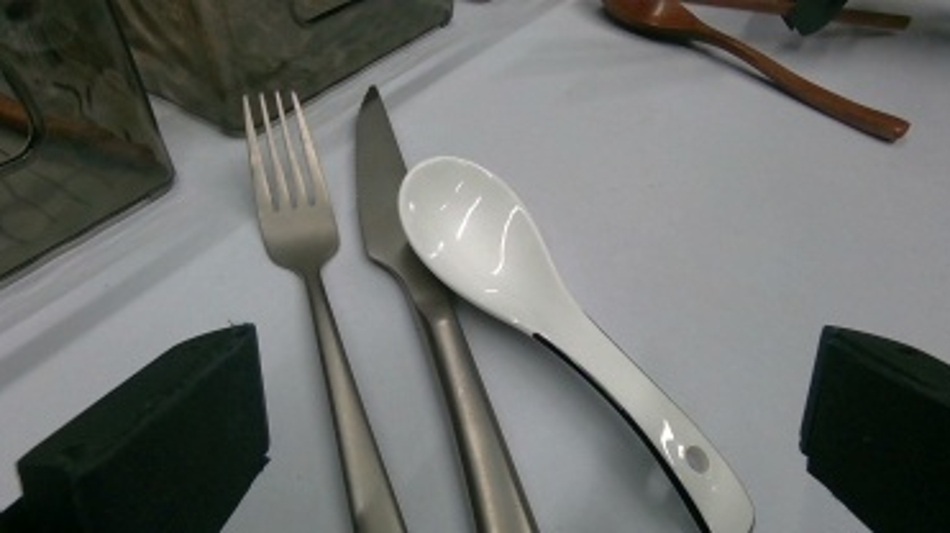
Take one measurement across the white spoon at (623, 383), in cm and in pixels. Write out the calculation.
Physical size ≈ 13.2 cm
Edge pixels: (412, 171), (752, 512)
Size in the image = √((752 − 412)² + (512 − 171)²) = 482 px
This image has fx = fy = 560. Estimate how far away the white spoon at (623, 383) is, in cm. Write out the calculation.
Depth = focal length × physical size / size in the image = 560 × 13.2 / 482 = 15.3 cm
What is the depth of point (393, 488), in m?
0.13
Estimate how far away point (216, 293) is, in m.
0.17
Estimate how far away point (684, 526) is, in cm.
13.4
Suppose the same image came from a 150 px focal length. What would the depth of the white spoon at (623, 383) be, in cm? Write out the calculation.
Depth = focal length × physical size / size in the image = 150 × 13.2 / 482 = 4.1 cm
